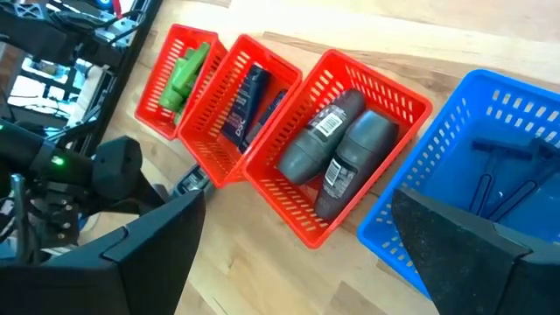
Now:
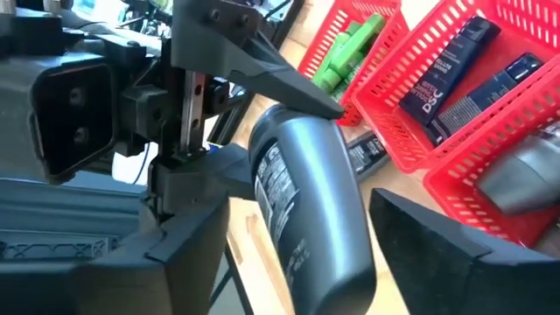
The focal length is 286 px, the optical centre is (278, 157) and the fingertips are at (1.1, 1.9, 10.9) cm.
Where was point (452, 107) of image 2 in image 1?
[252, 130]
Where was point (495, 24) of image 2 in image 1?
[267, 71]
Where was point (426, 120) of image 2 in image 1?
[239, 142]
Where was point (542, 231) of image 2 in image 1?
[319, 192]
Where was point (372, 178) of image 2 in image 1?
[217, 196]
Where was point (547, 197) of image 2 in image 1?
[315, 168]
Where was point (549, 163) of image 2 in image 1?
[311, 146]
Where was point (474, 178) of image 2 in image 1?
[276, 163]
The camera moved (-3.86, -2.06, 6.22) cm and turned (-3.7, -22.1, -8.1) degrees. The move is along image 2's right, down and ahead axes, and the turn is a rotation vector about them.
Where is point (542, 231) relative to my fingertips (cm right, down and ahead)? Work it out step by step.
Match in image 1: (319, 192)
Lens distortion: small
With the camera's turn undone = (319, 192) rotated by (3.7, 22.1, 8.1) degrees = (439, 192)
Shift in x = 439 − 542 = -103 px
Pixels from centre = 439 − 278 = 161 px
Depth = (focal length × move right − pixels from centre × move ahead) / shift = (286 × (-3.86) − 161 × 6.22) / (-103) = (-1103.96 − 1001.42) / (-103) = -2105.38 / (-103) = 20.4 cm
Right of the camera ≈ 19.1 cm
Down from the camera ≈ 5.4 cm
From the fingertips = (right, down, depth) − fingertips = (19.1, 5.4, 20.4) − (1.1, 1.9, 10.9) = (18.0, 3.5, 9.5) cm
Would closing now pinch that exact spot? no
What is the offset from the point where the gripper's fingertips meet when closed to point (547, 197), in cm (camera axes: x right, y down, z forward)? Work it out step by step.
Match in image 1: (315, 168)
Lens distortion: small
With the camera's turn undone = (315, 168) rotated by (3.7, 22.1, 8.1) degrees = (438, 164)
Shift in x = 438 − 547 = -109 px
Pixels from centre = 438 − 278 = 160 px
Depth = (focal length × move right − pixels from centre × move ahead) / shift = (286 × (-3.86) − 160 × 6.22) / (-109) = (-1103.96 − 995.2) / (-109) = -2099.16 / (-109) = 19.3 cm
Right of the camera ≈ 18.4 cm
Down from the camera ≈ 2.7 cm
From the fingertips = (right, down, depth) − fingertips = (18.4, 2.7, 19.3) − (1.1, 1.9, 10.9) = (17.3, 0.8, 8.4) cm
Would closing now pinch that exact spot? no
